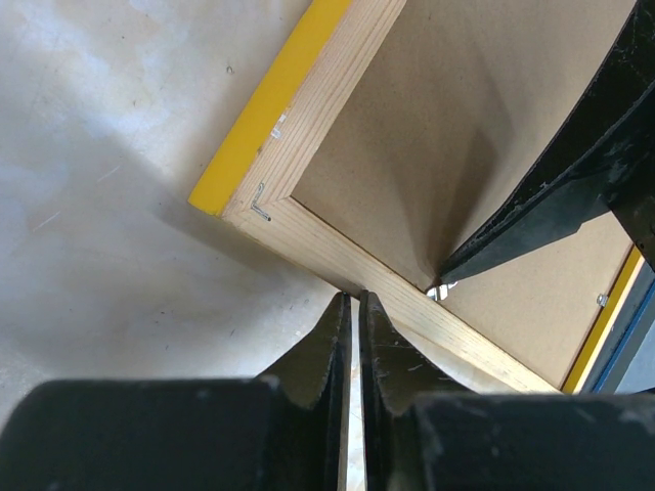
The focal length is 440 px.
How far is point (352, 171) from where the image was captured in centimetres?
14.2

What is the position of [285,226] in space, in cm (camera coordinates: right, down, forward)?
(-1.1, -0.5, 12.2)

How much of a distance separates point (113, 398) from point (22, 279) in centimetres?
9.1

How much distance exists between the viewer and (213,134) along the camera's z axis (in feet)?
0.40

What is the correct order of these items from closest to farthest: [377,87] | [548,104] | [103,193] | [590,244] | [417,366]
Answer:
[417,366], [103,193], [377,87], [548,104], [590,244]

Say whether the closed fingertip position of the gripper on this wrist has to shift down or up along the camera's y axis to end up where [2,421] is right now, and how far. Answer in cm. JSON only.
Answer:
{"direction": "down", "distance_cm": 2.4}

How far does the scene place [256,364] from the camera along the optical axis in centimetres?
15.4

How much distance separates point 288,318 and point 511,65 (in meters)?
0.14

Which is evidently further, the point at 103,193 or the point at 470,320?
the point at 470,320

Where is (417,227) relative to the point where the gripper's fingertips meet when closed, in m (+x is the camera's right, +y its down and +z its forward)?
(0.025, -0.026, 0.019)

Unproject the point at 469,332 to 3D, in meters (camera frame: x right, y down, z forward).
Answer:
(0.066, 0.041, 0.202)

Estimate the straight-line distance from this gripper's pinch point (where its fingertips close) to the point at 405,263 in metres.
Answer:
0.03

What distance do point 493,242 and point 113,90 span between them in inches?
5.23

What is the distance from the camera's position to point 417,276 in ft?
0.58

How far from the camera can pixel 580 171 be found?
5.49 inches

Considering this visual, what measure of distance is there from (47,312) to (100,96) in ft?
0.18

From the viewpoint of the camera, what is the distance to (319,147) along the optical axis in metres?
0.13

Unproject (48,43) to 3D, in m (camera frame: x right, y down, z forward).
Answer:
(-0.059, -0.043, 0.097)

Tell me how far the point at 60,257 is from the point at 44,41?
48mm

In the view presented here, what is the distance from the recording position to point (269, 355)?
156mm

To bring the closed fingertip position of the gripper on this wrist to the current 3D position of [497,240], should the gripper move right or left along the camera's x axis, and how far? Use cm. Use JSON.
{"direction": "right", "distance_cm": 5.6}

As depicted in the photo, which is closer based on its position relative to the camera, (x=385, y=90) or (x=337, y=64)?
(x=337, y=64)

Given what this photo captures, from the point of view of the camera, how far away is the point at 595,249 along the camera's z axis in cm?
28.6

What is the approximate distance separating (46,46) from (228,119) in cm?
4.3

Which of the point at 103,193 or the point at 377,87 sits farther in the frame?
the point at 377,87

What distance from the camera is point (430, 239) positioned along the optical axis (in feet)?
0.57

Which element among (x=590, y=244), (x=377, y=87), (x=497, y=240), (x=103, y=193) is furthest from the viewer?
(x=590, y=244)
